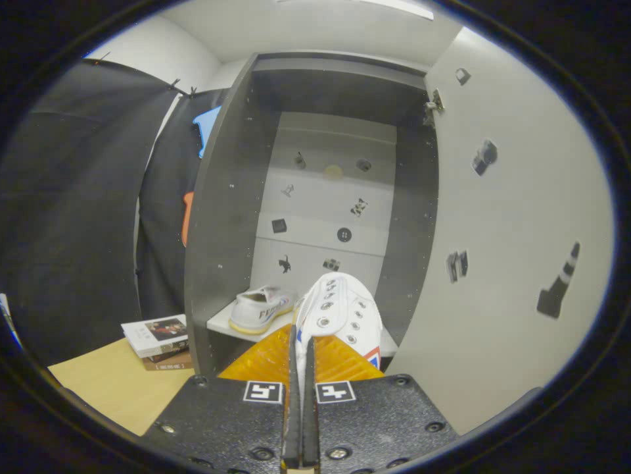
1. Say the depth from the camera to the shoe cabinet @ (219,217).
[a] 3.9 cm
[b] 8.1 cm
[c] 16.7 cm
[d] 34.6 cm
d
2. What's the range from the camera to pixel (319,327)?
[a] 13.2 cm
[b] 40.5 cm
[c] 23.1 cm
a
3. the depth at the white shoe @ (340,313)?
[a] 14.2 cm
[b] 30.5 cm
a
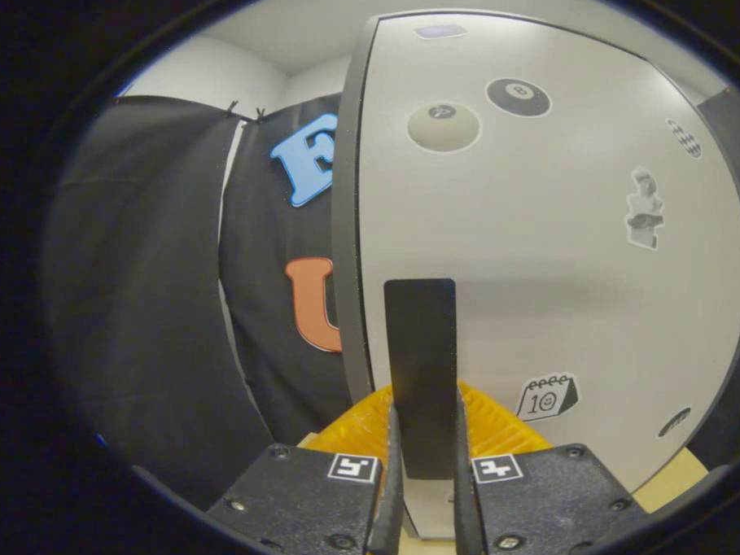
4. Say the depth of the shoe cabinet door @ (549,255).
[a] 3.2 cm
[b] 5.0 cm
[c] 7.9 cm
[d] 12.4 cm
d
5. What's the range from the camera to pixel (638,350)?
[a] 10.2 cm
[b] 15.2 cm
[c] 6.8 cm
a
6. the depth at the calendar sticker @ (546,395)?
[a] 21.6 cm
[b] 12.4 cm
b
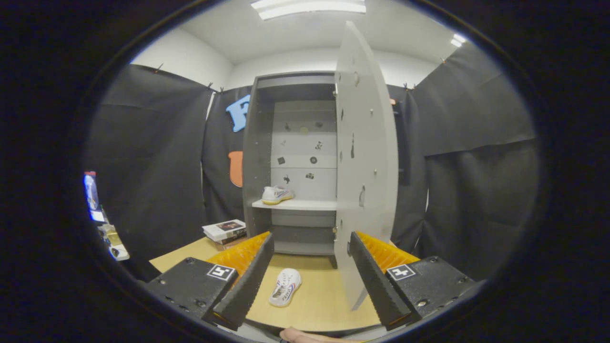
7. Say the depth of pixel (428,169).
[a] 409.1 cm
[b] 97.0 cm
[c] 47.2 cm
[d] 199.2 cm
b
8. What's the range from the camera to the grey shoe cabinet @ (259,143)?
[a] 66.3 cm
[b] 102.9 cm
a
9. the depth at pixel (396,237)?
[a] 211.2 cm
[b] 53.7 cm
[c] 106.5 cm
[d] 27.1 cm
c
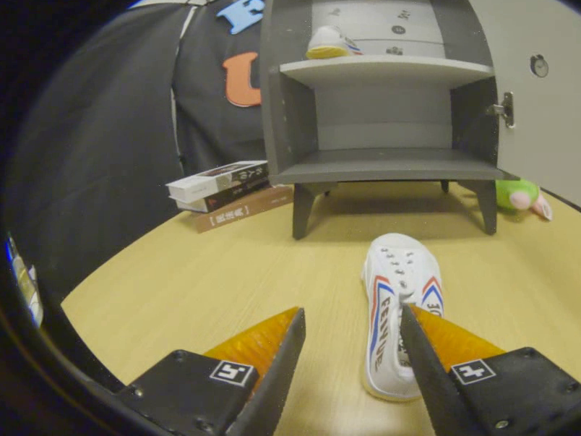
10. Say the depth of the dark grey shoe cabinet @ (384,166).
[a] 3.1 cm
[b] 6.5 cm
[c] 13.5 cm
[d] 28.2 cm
d
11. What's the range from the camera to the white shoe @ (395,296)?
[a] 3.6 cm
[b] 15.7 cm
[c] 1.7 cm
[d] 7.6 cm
b
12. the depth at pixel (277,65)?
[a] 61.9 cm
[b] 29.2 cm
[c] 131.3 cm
b
